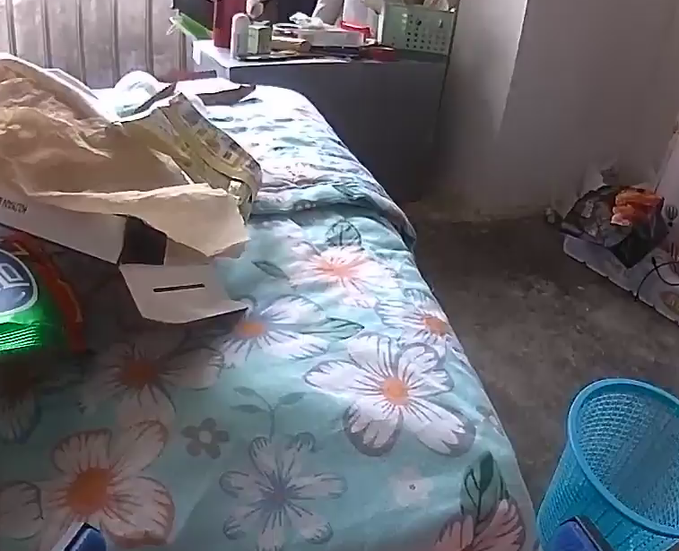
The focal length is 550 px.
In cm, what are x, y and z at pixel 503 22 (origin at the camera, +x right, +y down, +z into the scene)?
(41.3, -66.2, 127.1)

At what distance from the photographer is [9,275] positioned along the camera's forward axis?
20.0 cm

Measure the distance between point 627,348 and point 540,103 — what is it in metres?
0.677

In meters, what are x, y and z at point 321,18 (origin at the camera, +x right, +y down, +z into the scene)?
(-0.045, -0.728, 1.435)

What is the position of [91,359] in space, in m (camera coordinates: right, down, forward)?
(-0.119, 0.037, 0.243)

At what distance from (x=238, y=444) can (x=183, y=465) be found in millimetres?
23

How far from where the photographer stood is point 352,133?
134.9 cm

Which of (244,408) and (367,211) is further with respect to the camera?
(367,211)

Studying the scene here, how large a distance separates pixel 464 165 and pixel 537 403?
2.634 ft

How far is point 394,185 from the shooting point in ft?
4.889

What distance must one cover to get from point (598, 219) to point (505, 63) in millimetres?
457

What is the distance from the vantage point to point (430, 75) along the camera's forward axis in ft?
4.404

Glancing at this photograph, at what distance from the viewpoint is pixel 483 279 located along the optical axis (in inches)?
49.34

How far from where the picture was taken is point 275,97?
58.7 cm

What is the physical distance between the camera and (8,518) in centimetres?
16.8

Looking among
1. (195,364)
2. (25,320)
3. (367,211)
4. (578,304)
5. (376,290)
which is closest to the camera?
(25,320)

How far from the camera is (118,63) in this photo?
2.212 metres

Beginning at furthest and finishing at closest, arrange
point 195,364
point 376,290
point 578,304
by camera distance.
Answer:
point 578,304 > point 376,290 > point 195,364

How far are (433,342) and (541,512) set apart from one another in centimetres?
55.9

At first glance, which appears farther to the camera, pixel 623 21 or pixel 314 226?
pixel 623 21

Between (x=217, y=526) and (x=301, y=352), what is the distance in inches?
3.71

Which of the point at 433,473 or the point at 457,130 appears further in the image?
the point at 457,130

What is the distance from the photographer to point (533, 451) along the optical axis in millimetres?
841
